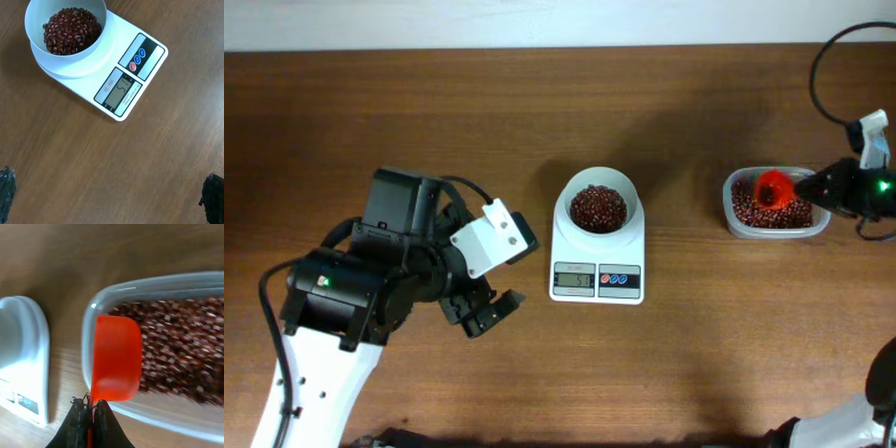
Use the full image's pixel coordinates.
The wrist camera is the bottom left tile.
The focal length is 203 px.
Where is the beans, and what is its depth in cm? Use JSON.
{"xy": [202, 348], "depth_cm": 17.3}
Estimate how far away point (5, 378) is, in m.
0.39
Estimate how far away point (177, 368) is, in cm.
18.4
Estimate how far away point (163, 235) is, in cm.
22.9
